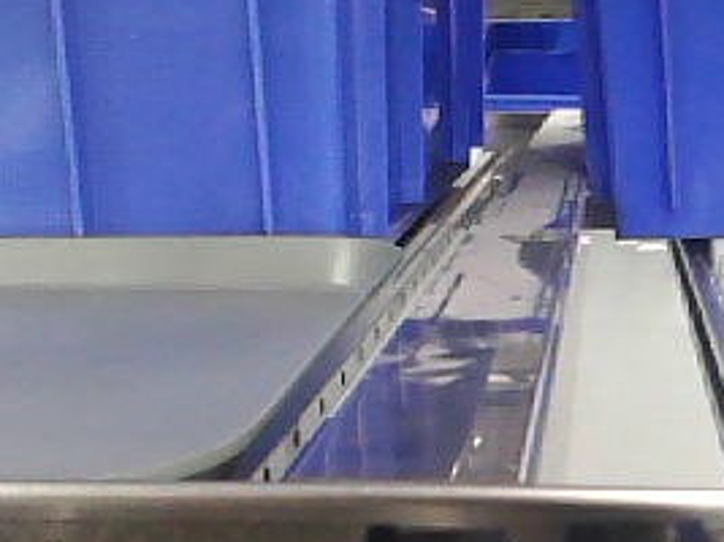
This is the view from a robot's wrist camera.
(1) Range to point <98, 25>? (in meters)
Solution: 0.466 meters
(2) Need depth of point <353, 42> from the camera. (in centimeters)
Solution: 47.3 centimeters
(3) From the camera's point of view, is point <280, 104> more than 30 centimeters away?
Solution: yes
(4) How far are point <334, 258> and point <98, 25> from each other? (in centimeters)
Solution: 11.2 centimeters
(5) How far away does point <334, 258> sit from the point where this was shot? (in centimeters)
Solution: 45.3 centimeters
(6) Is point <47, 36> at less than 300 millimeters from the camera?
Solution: no
